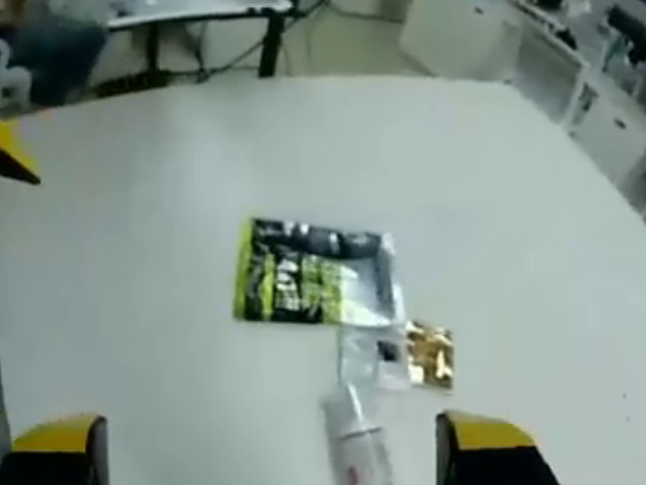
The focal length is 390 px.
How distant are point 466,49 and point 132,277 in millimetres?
2620

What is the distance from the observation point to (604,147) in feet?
5.678

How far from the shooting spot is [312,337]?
0.331 metres

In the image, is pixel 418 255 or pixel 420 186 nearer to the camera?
pixel 418 255

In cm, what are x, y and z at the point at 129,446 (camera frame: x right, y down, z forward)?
(-13.4, 14.7, 22.8)

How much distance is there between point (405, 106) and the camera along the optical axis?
66.2 centimetres

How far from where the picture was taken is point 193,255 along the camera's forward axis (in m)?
0.349

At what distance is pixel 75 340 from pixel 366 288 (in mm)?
266

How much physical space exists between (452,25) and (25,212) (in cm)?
273.7

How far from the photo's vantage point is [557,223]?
574mm

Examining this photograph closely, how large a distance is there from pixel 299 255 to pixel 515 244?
12.32 inches

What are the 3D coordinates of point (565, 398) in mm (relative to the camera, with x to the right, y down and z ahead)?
(280, 171, 359)

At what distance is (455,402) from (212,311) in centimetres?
23.3

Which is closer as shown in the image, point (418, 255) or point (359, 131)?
point (418, 255)

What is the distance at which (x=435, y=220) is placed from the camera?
478mm

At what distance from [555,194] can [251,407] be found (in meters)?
0.647

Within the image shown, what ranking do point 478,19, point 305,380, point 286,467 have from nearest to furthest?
point 286,467
point 305,380
point 478,19

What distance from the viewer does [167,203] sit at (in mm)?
381

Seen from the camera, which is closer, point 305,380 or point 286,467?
point 286,467

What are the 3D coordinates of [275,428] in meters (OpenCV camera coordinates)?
(-0.032, 0.139, 0.271)

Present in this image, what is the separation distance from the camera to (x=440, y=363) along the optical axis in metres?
0.345

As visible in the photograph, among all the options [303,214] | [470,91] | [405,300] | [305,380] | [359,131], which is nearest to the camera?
[305,380]

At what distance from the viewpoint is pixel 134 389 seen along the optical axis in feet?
0.842
